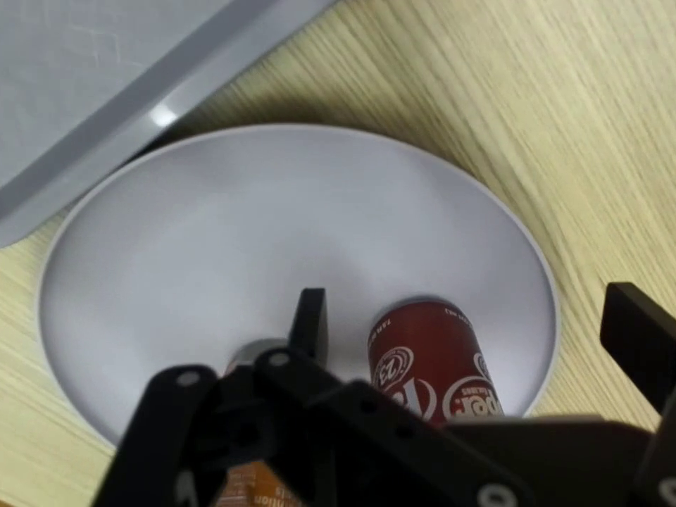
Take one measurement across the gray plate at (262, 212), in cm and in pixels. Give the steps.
Real span ≈ 23.5 cm
Edge pixels: (39, 294), (544, 259)
Span in the image = √((544 - 39)² + (294 - 259)²) = 506 px
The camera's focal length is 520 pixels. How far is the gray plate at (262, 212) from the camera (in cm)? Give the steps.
Distance = focal length · real span / span in the image = 520 · 23.5 / 506 = 24.2 cm
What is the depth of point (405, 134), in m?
0.221
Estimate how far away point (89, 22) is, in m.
0.190
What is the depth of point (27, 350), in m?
0.280
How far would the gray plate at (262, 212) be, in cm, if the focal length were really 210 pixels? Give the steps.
Distance = focal length · real span / span in the image = 210 · 23.5 / 506 = 9.8 cm
